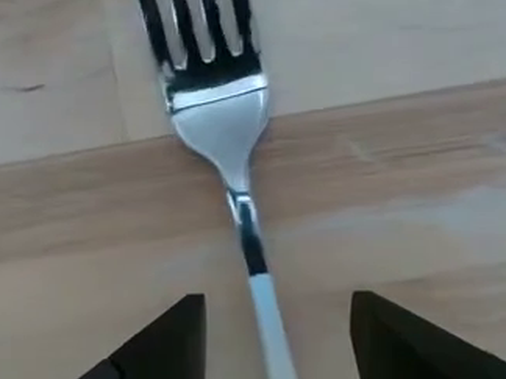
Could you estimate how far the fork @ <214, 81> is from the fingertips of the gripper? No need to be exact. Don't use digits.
six centimetres
